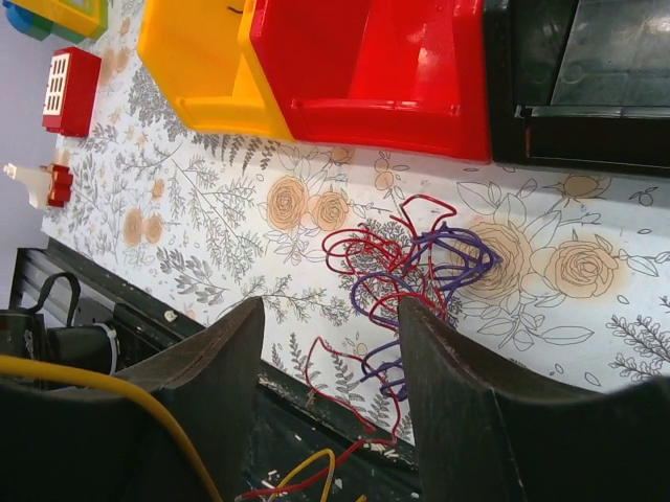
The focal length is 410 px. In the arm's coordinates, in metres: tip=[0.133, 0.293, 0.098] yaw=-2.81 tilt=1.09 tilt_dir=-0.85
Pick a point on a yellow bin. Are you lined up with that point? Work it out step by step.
Yellow bin: pixel (194, 46)
Spot straight below the gripper: (434, 303)
Gap right in the picture ≈ -0.163 m
Gap up in the picture ≈ 0.186 m
Picture right, in the arm's axes = (cos(yaw), sin(yaw)) = (cos(-2.81), sin(-2.81)) = (-0.946, -0.326)
Picture up, in the arm's axes = (-sin(yaw), cos(yaw)) = (0.326, -0.946)
Move = gap right × picture right + gap up × picture up = -0.163 × (-0.946, -0.326) + 0.186 × (0.326, -0.946) = (0.215, -0.123) m
Goal = tip + move = (0.133, 0.293) + (0.215, -0.123) = (0.348, 0.170) m
Length of the move = √(0.215² + (-0.123)²) = 0.248 m
Lined up (within 0.02 m)? 0.248 ≥ 0.02, so no
